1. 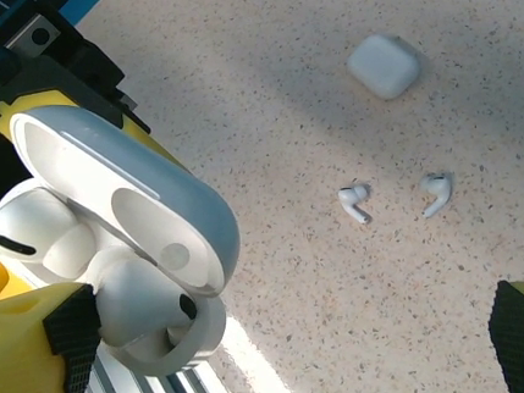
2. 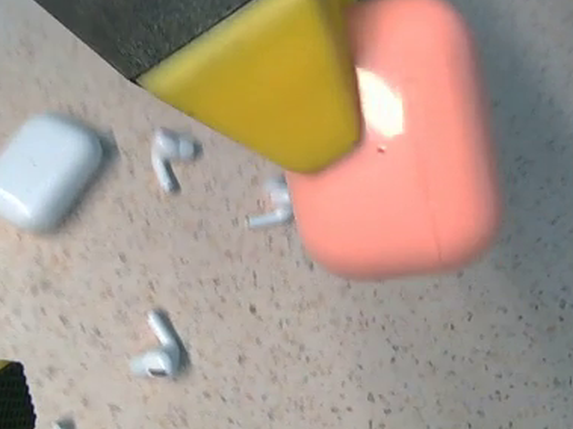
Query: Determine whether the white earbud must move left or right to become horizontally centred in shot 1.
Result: left
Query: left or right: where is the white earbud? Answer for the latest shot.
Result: left
